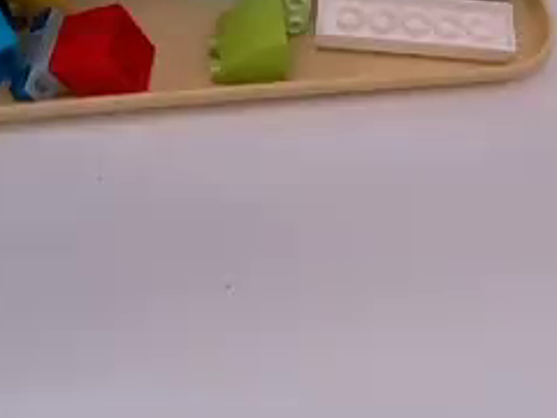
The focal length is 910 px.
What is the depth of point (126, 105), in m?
0.39
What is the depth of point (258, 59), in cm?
39.9
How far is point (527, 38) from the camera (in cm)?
45.7
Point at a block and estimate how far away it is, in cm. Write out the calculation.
Pixel: (428, 26)
Edges: (319, 16), (513, 32)
Size in pixels = sqrt((513 - 319)^2 + (32 - 16)^2) = 195 px
Physical size: about 9.4 cm
Distance = focal length * physical size / size in pixels = 910 * 9.4 / 195 = 43.9 cm
